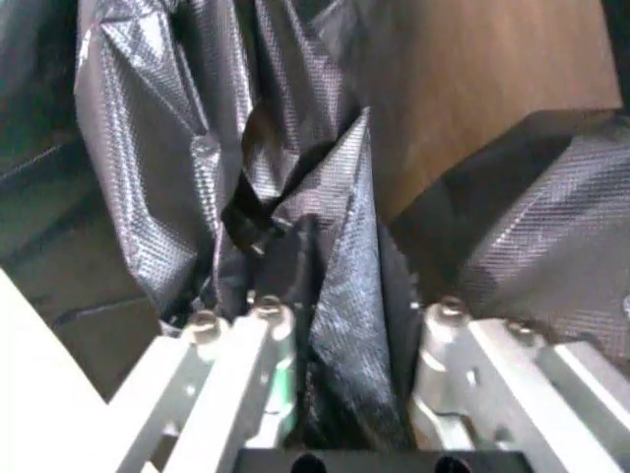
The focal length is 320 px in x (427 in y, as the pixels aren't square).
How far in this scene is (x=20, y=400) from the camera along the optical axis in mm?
228

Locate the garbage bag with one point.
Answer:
[340,297]

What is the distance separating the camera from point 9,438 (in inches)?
9.11
